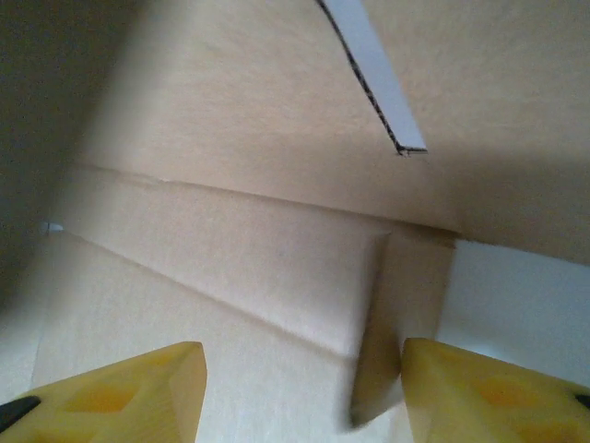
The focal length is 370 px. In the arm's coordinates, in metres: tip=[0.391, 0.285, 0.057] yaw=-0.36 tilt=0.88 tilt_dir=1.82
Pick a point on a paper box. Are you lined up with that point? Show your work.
Paper box: at (259, 240)
Going straight down, the gripper lands at: (370, 345)
Error right in the picture ~ -0.049 m
Error up in the picture ~ 0.042 m
Picture right, in the arm's axes = (cos(yaw), sin(yaw)) = (cos(-0.36), sin(-0.36)) = (0.936, -0.352)
Picture up, in the arm's axes = (-sin(yaw), cos(yaw)) = (0.352, 0.936)
Move = error right * picture right + error up * picture up = -0.049 * (0.936, -0.352) + 0.042 * (0.352, 0.936) = (-0.031, 0.057) m
New position = tip + move = (0.391, 0.285) + (-0.031, 0.057) = (0.360, 0.342) m
Length of the move = sqrt((-0.031)**2 + 0.057**2) = 0.065 m
Lined up (within 0.02 m)? 0.065 >= 0.02, so no
